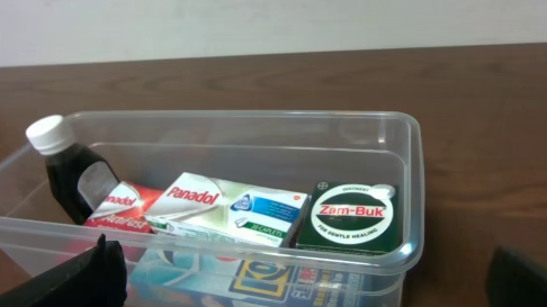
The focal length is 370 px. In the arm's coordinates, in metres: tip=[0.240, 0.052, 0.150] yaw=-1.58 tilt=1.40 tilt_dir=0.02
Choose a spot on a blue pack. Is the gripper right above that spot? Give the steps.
Blue pack: at (252, 276)
Going straight down, the gripper lands: below the image
Error right in the image ≈ -0.054 m
Error up in the image ≈ 0.080 m
Image right, in the arm's axes = (cos(yaw), sin(yaw)) = (cos(-1.58), sin(-1.58)) = (-0.009, -1.000)
Image up, in the arm's axes = (-sin(yaw), cos(yaw)) = (1.000, -0.009)
Move = error right × image right + error up × image up = -0.054 × (-0.009, -1.000) + 0.080 × (1.000, -0.009) = (0.080, 0.053) m
Goal = tip + move = (0.240, 0.052) + (0.080, 0.053) = (0.320, 0.105) m
Distance to move = √(0.080² + 0.053²) = 0.096 m
Lined up (within 0.02 m)? 0.096 ≥ 0.02, so no
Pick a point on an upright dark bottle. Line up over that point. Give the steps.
Upright dark bottle: at (61, 169)
Going straight down, the gripper lands: below the image
Error right in the image ≈ -0.222 m
Error up in the image ≈ 0.177 m
Image right, in the arm's axes = (cos(yaw), sin(yaw)) = (cos(-1.58), sin(-1.58)) = (-0.009, -1.000)
Image up, in the arm's axes = (-sin(yaw), cos(yaw)) = (1.000, -0.009)
Move = error right × image right + error up × image up = -0.222 × (-0.009, -1.000) + 0.177 × (1.000, -0.009) = (0.179, 0.220) m
Goal = tip + move = (0.240, 0.052) + (0.179, 0.220) = (0.419, 0.272) m
Distance to move = √(0.179² + 0.220²) = 0.284 m
Already lined up (within 0.02 m)? 0.284 ≥ 0.02, so no
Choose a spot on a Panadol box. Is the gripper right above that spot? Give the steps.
Panadol box: at (230, 209)
Going straight down, the gripper lands: below the image
Error right in the image ≈ -0.076 m
Error up in the image ≈ 0.134 m
Image right, in the arm's axes = (cos(yaw), sin(yaw)) = (cos(-1.58), sin(-1.58)) = (-0.009, -1.000)
Image up, in the arm's axes = (-sin(yaw), cos(yaw)) = (1.000, -0.009)
Move = error right × image right + error up × image up = -0.076 × (-0.009, -1.000) + 0.134 × (1.000, -0.009) = (0.135, 0.075) m
Goal = tip + move = (0.240, 0.052) + (0.135, 0.075) = (0.375, 0.127) m
Distance to move = √(0.135² + 0.075²) = 0.154 m
Lined up (within 0.02 m)? 0.154 ≥ 0.02, so no
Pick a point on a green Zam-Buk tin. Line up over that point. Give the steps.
Green Zam-Buk tin: at (350, 218)
Going straight down, the gripper lands: below the image
Error right in the image ≈ 0.011 m
Error up in the image ≈ 0.114 m
Image right, in the arm's axes = (cos(yaw), sin(yaw)) = (cos(-1.58), sin(-1.58)) = (-0.009, -1.000)
Image up, in the arm's axes = (-sin(yaw), cos(yaw)) = (1.000, -0.009)
Move = error right × image right + error up × image up = 0.011 × (-0.009, -1.000) + 0.114 × (1.000, -0.009) = (0.114, -0.012) m
Goal = tip + move = (0.240, 0.052) + (0.114, -0.012) = (0.354, 0.040) m
Distance to move = √(0.114² + (-0.012)²) = 0.115 m
Already lined up (within 0.02 m)? 0.115 ≥ 0.02, so no
